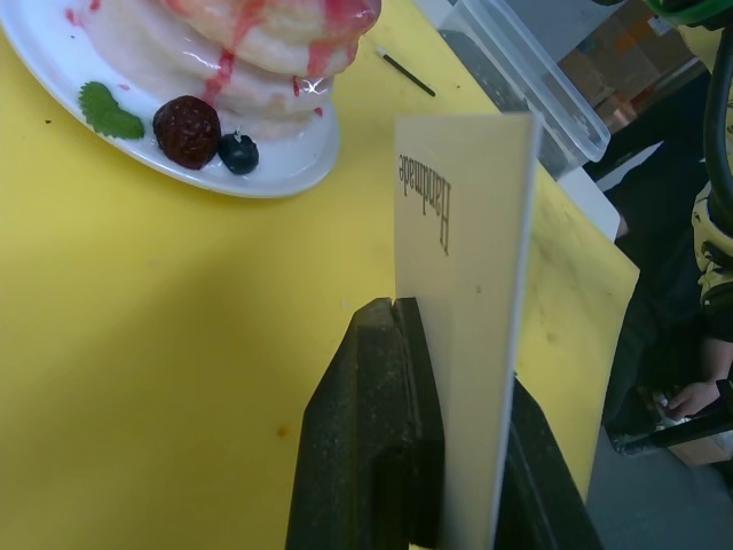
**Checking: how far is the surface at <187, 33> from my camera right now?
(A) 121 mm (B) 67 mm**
A

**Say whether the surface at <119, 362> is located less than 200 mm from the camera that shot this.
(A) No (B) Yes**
B

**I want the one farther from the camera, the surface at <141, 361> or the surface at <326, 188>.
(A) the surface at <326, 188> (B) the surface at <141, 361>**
A

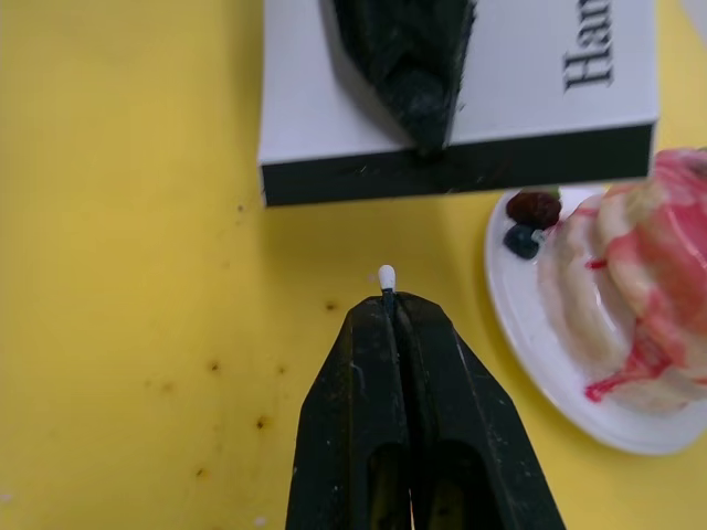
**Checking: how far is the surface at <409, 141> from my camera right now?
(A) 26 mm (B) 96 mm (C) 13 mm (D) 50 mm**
B

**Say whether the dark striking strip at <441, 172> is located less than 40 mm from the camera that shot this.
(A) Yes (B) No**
B

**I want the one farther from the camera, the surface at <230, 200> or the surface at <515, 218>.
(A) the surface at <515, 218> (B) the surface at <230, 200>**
A

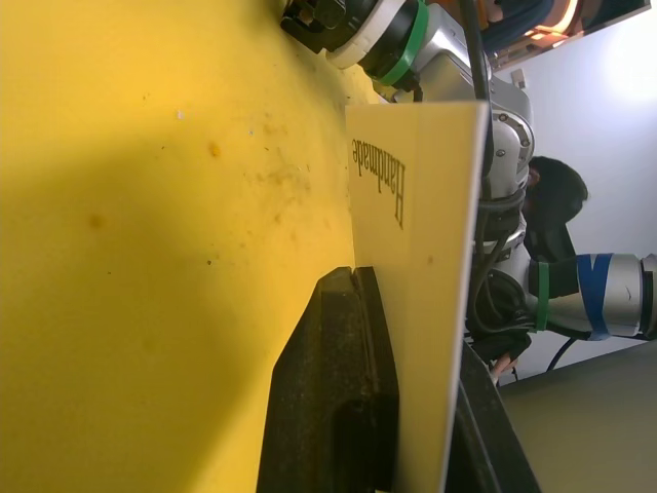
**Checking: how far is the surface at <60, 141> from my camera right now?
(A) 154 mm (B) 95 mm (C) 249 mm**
B

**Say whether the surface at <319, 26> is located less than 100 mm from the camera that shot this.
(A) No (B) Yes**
A

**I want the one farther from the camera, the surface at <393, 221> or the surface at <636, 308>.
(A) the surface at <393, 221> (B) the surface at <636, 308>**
B

